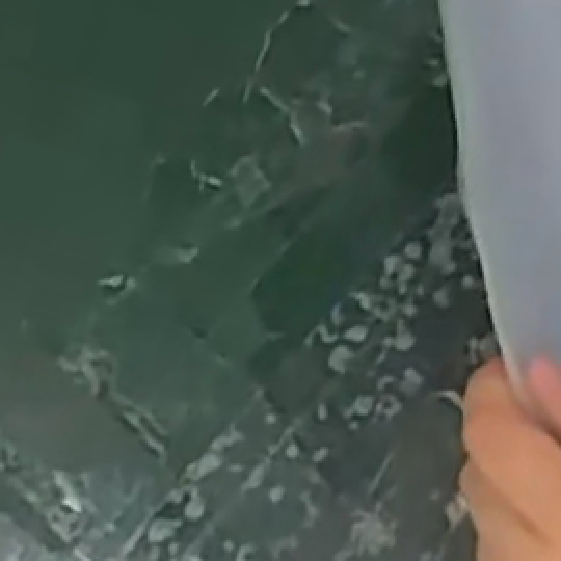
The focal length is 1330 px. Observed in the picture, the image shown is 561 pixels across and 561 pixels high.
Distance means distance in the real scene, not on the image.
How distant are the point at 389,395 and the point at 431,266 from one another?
0.044 m

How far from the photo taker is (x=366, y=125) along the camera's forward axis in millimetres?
455

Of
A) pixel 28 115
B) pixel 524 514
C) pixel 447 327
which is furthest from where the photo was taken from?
pixel 28 115

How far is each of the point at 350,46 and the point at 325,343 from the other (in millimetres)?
104

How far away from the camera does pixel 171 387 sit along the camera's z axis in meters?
0.453

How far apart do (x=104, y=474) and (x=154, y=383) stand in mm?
33

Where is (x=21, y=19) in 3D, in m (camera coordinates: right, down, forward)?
(-0.100, -0.101, 0.516)

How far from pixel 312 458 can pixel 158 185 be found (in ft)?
0.353

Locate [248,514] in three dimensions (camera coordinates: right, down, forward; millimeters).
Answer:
(-10, 75, 441)

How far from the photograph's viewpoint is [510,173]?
416 mm

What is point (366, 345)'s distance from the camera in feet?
1.455

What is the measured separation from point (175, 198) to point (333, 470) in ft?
0.351

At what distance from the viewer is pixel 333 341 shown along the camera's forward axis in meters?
0.446

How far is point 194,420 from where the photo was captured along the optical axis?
17.71 inches

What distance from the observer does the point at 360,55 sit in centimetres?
45.8

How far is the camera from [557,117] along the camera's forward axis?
16.56 inches

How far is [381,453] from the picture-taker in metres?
0.436

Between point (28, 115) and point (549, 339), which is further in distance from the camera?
point (28, 115)

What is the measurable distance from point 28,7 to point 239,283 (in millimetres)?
146

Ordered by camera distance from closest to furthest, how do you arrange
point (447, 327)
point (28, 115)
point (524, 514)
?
point (524, 514), point (447, 327), point (28, 115)

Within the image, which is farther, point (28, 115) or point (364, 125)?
point (28, 115)

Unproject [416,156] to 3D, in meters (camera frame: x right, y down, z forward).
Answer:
(0.047, -0.042, 0.454)

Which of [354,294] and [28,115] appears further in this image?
[28,115]
